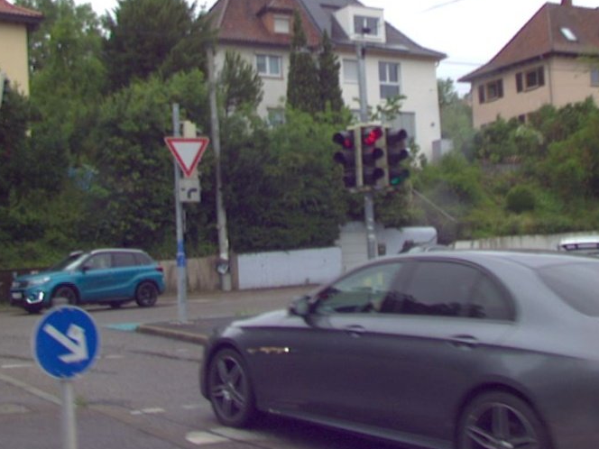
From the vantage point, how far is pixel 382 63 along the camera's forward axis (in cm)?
5276

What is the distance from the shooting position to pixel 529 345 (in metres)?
5.07

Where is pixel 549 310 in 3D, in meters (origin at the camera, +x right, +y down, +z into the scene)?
(1.40, 0.47, 5.08)

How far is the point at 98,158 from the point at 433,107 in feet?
84.5

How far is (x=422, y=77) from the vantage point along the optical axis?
178 ft

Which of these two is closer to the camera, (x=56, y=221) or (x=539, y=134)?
(x=56, y=221)

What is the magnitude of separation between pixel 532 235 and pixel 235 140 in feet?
55.6

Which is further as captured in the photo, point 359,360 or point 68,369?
point 68,369

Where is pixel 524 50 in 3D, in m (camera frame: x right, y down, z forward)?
(15.75, -11.84, 63.75)

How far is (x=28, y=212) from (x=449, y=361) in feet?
92.3

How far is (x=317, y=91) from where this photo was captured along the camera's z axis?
43516 millimetres

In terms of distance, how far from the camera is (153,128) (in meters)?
34.2

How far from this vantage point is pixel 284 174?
36.6 metres

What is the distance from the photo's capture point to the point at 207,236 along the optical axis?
35086mm

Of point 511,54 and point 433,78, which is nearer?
point 433,78

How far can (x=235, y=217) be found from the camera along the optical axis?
3574cm

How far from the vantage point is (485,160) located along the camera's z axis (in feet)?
189

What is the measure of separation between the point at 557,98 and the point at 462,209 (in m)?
18.4

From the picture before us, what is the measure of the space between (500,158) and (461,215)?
8017mm

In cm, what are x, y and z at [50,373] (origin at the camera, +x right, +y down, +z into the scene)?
(-318, 186, 1142)

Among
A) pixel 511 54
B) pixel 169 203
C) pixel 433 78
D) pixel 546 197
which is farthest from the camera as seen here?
pixel 511 54

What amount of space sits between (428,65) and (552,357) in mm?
51051

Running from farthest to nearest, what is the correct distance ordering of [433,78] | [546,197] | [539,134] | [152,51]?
[539,134] > [433,78] > [546,197] > [152,51]
